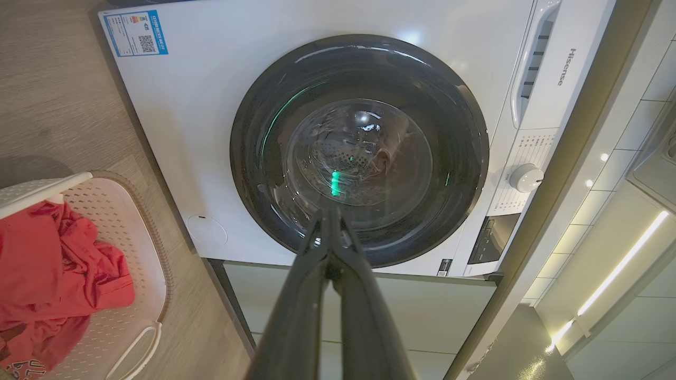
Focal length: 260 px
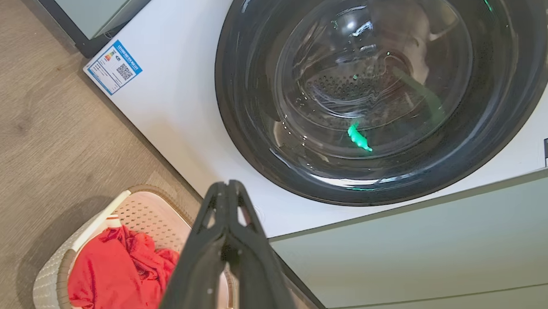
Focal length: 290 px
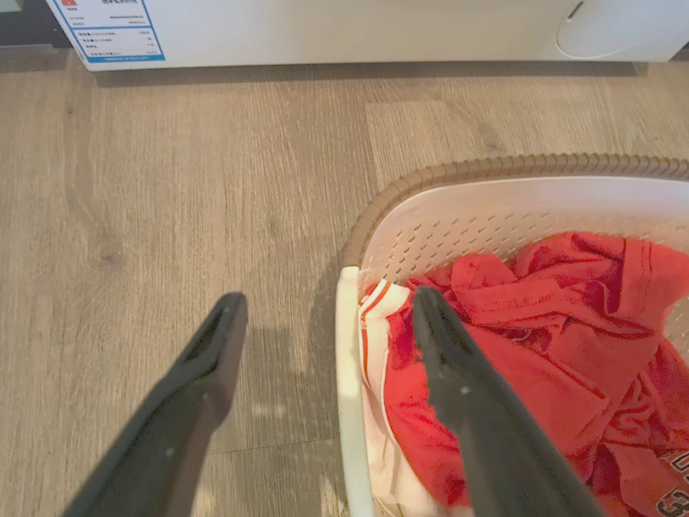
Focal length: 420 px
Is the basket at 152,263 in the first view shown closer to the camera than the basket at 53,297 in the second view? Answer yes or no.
No.

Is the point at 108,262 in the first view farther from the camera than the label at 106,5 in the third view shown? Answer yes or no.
Yes.

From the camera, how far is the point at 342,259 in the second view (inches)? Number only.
33.1

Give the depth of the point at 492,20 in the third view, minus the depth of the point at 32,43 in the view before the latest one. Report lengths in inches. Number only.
-5.0

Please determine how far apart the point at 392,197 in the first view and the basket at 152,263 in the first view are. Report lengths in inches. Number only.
18.3

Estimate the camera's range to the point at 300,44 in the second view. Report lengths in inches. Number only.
18.6

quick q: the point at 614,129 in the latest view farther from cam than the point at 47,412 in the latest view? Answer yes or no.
Yes.

